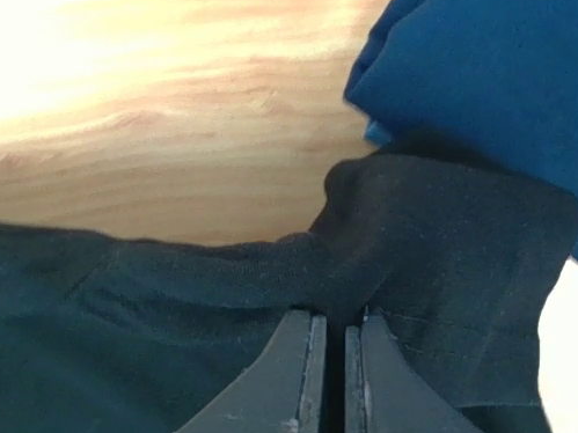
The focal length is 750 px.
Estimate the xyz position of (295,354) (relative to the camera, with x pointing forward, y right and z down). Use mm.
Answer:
(111, 1, 21)

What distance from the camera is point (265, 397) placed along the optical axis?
95mm

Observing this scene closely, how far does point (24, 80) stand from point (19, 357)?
0.12 m

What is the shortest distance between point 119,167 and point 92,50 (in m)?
0.05

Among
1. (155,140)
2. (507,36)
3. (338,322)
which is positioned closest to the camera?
(338,322)

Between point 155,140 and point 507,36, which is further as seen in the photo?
point 155,140

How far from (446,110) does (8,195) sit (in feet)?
0.69

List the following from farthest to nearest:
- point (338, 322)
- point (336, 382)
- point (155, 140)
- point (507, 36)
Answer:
1. point (155, 140)
2. point (507, 36)
3. point (338, 322)
4. point (336, 382)

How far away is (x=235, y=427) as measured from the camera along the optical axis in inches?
3.33

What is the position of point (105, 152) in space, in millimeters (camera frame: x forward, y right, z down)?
(346, -82, -29)

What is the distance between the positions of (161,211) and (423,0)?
6.07 inches

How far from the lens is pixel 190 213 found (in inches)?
13.57

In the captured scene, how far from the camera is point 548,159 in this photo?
0.25 metres

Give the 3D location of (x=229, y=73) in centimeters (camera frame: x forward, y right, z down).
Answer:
(33.5, -2.5, -6.3)

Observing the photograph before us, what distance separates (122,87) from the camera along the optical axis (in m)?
0.34

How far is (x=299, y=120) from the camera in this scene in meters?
0.33

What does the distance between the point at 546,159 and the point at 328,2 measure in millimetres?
128

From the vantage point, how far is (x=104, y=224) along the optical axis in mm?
349

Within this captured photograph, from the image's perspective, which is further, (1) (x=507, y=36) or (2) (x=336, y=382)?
(1) (x=507, y=36)

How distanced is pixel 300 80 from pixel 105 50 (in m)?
0.09

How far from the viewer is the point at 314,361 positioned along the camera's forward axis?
0.354ft

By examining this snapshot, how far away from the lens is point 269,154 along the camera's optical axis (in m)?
0.34
